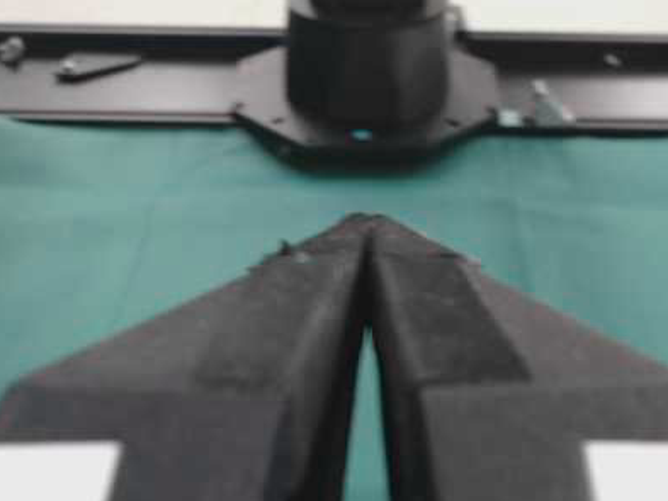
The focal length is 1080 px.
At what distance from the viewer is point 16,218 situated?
62.4 centimetres

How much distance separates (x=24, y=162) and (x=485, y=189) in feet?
0.942

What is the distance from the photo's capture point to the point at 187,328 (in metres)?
0.075

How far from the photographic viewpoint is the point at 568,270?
0.611 m

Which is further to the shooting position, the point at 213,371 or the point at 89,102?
the point at 89,102

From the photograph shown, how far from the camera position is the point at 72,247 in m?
0.607

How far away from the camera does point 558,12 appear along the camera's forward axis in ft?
8.817

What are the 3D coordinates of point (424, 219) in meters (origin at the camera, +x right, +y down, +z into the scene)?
(0.054, -0.018, 0.645)

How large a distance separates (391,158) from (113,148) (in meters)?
0.179

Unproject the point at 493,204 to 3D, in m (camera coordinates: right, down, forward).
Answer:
(0.098, -0.028, 0.661)

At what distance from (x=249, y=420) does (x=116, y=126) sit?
0.678 metres

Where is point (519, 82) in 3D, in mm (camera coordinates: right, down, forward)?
(141, -128, 818)

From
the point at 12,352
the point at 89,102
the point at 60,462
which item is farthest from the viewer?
the point at 89,102

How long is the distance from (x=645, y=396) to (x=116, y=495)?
0.099 feet

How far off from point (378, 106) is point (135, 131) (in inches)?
6.36

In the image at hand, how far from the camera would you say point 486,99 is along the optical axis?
74.3 cm

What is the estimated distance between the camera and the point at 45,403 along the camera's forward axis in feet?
0.199

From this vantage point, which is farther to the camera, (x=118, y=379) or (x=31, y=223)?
(x=31, y=223)

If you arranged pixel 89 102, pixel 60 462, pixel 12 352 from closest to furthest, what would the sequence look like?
pixel 60 462 → pixel 12 352 → pixel 89 102

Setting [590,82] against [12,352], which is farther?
[590,82]

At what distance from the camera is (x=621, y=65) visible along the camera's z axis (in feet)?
2.767

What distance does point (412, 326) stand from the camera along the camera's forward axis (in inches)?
3.02
